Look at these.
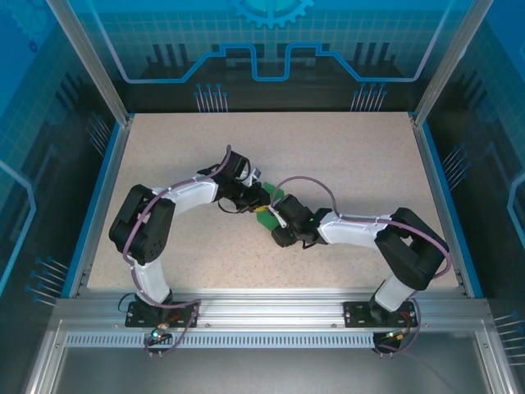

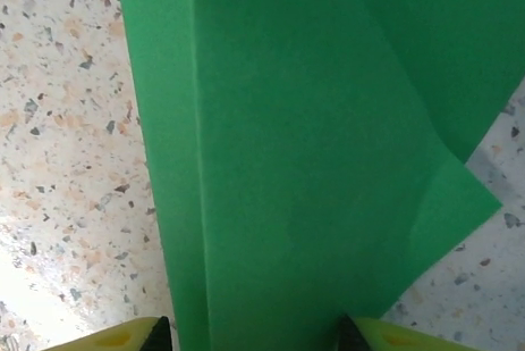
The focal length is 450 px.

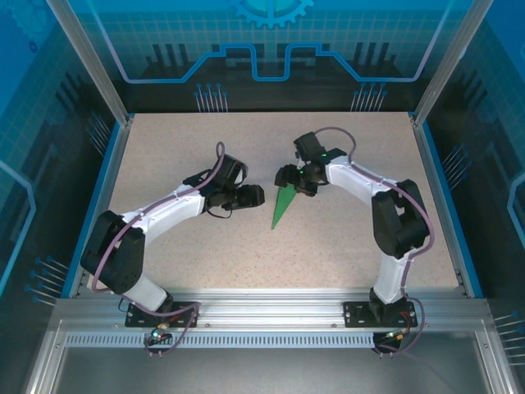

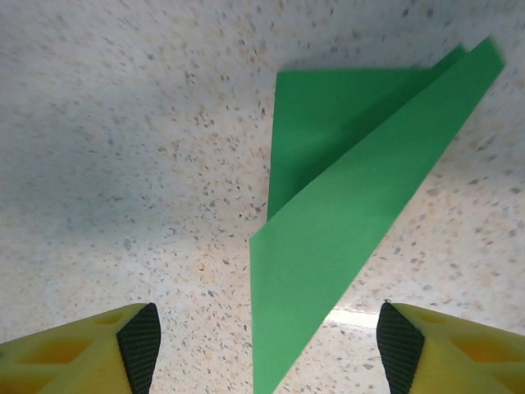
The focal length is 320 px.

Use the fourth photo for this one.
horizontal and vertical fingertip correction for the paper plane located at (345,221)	right by 3.1 centimetres, then up by 0.7 centimetres
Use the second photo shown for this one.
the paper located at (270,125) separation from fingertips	4.5 centimetres
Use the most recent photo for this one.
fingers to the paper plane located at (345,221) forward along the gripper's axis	4.5 centimetres
